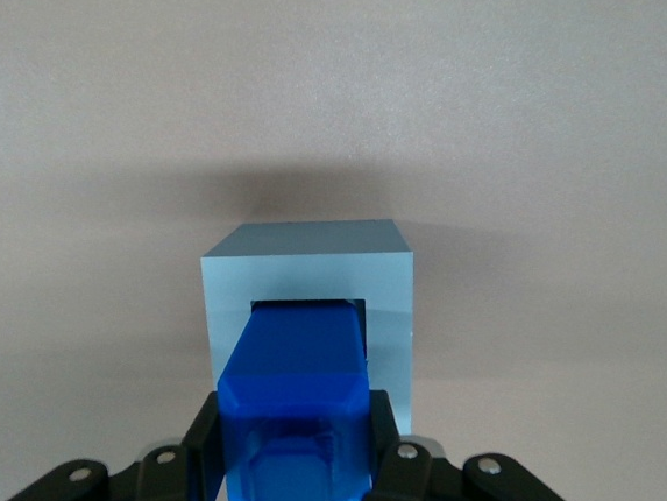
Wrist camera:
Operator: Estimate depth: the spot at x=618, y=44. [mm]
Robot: 240 millimeters
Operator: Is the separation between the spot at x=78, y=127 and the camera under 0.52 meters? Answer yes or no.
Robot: yes
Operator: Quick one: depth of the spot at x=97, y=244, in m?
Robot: 0.268 meters
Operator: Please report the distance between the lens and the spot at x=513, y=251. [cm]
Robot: 26.6 centimeters
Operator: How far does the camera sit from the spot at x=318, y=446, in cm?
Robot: 13.1 centimeters
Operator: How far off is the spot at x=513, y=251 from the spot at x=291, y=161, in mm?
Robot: 141 millimeters
